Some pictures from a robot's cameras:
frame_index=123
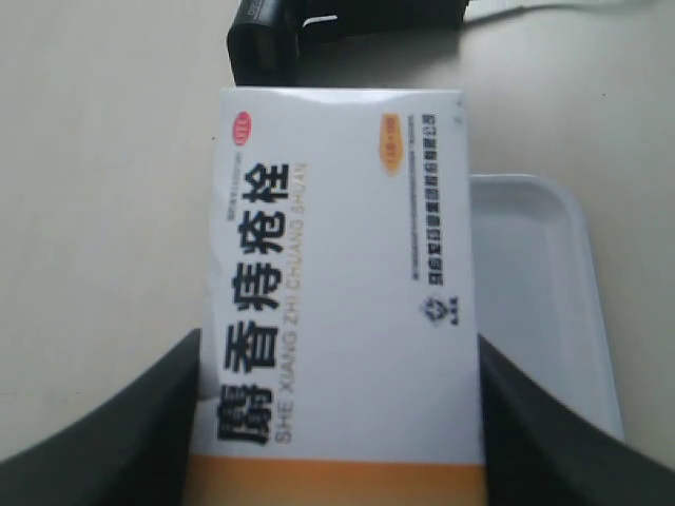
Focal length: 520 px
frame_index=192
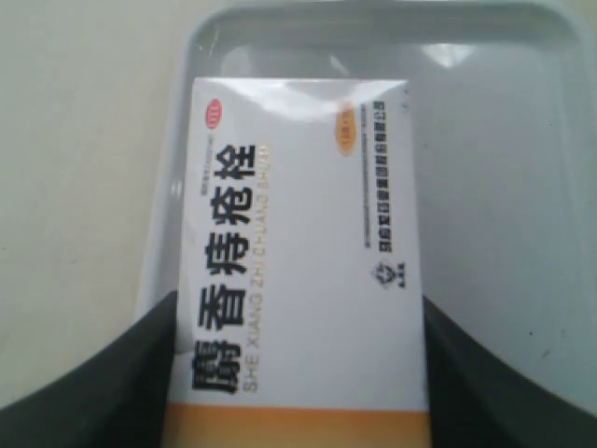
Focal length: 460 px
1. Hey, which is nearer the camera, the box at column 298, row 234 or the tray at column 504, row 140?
box
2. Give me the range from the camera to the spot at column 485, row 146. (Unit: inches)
7.9
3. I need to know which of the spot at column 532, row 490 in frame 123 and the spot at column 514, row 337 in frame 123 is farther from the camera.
spot at column 514, row 337 in frame 123
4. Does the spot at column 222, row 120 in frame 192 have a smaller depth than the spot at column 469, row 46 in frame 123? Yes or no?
yes
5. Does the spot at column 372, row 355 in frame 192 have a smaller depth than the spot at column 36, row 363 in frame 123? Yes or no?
yes
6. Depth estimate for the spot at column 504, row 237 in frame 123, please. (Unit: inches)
11.0
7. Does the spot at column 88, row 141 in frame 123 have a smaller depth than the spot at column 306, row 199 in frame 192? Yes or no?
no
